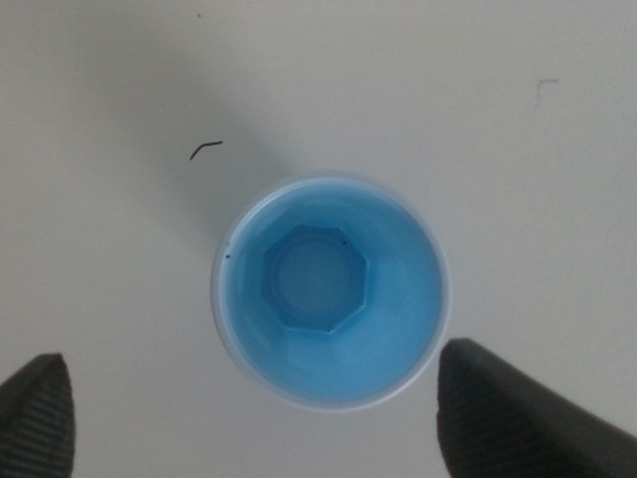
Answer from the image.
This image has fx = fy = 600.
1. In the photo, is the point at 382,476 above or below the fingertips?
below
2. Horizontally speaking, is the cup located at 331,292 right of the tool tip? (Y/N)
Y
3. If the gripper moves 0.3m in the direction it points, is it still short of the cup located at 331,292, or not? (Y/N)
N
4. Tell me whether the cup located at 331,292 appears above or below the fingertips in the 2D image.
above
